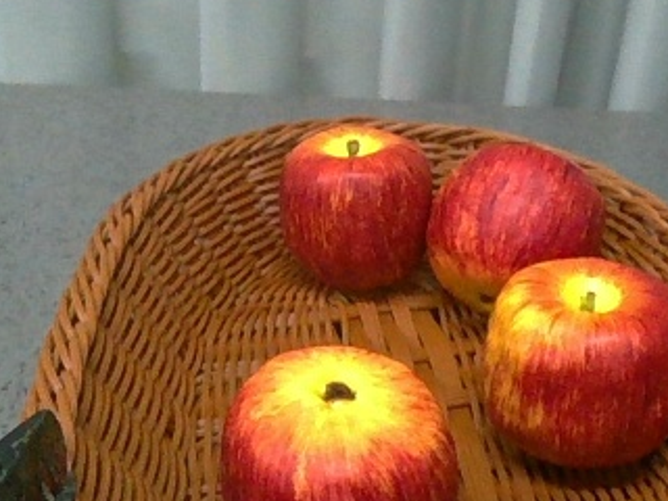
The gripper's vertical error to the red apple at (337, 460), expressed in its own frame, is 83 millimetres down.
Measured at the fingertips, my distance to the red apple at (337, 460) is 114 millimetres.
